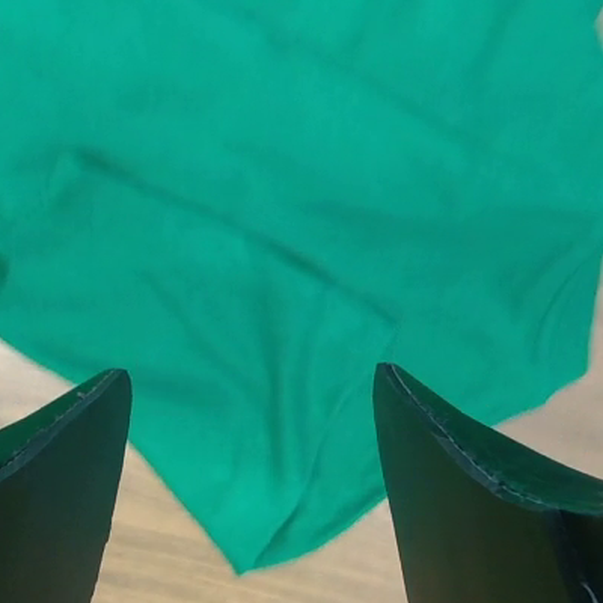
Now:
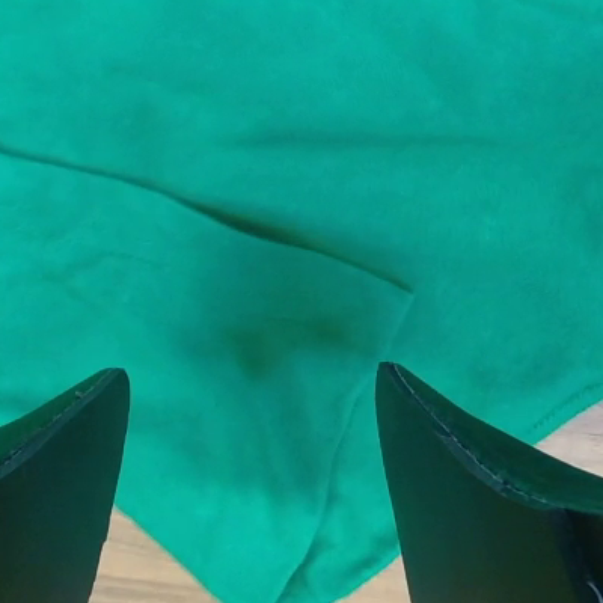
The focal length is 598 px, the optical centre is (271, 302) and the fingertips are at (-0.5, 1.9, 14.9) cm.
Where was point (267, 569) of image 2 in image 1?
[259, 524]
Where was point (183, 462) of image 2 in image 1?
[210, 432]
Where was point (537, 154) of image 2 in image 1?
[487, 247]
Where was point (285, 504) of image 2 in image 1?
[281, 474]
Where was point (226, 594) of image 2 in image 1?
[224, 541]
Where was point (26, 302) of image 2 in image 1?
[123, 292]
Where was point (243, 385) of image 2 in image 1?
[267, 375]
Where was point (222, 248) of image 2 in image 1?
[274, 273]
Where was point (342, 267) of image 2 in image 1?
[354, 300]
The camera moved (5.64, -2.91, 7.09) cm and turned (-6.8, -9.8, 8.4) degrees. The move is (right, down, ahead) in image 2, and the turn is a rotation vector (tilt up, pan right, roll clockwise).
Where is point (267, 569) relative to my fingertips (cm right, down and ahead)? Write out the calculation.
Match in image 1: (259, 524)
Lens distortion: small
With the camera's turn undone = (259, 524) rotated by (6.8, 9.8, -8.4) degrees = (387, 441)
Disparity in y = 441 - 569 = -128 px
Pixels from centre = 441 - 302 = 139 px
Depth = (focal length * move down - pixels from centre * move ahead) / disparity = (598 * (-2.91) - 139 * 7.09) / (-128) = (-1740.18 - 985.51) / (-128) = -2725.69 / (-128) = 21.3 cm
Right of the camera = (x - centre x) * depth / focal length = (267 - 271) * 21.3 / 598 = -0.1 cm
Down from the camera = (y - centre y) * depth / focal length = (569 - 302) * 21.3 / 598 = 9.5 cm
From the fingertips = (right, down, depth) - fingertips = (-0.1, 9.5, 21.3) - (-0.5, 1.9, 14.9) = (0.4, 7.6, 6.4) cm
Between the fingers? no
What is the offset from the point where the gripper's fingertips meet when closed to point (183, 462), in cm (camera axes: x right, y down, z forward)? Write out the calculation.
Match in image 1: (210, 432)
Lens distortion: small
With the camera's turn undone = (210, 432) rotated by (6.8, 9.8, -8.4) degrees = (327, 359)
Disparity in x = 327 - 183 = 144 px
Pixels from centre = 327 - 271 = 56 px
Depth = (focal length * move right - pixels from centre * move ahead) / disparity = (598 * 5.64 - 56 * 7.09) / 144 = (3372.72 - 397.04) / 144 = 2975.68 / 144 = 20.7 cm
Right of the camera = (x - centre x) * depth / focal length = (183 - 271) * 20.7 / 598 = -3.0 cm
Down from the camera = (y - centre y) * depth / focal length = (462 - 302) * 20.7 / 598 = 5.5 cm
From the fingertips = (right, down, depth) - fingertips = (-3.0, 5.5, 20.7) - (-0.5, 1.9, 14.9) = (-2.5, 3.6, 5.8) cm
Between the fingers? no
